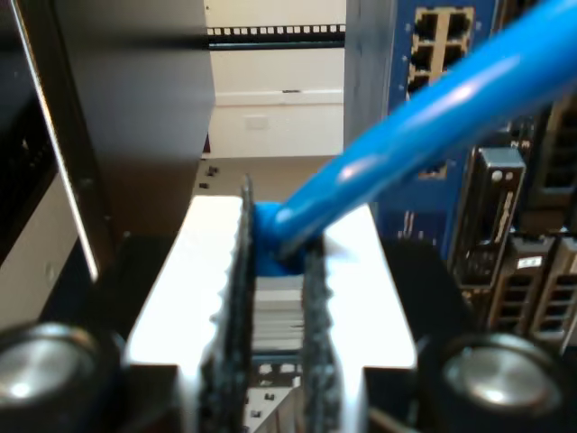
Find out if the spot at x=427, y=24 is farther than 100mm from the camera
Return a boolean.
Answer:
true
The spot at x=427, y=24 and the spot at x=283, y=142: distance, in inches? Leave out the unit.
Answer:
129.8
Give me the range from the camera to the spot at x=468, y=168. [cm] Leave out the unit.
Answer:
28.9
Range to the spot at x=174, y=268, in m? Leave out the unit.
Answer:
0.085
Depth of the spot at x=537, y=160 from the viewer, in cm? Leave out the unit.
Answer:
27.7
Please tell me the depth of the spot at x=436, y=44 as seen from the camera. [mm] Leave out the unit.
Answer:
257
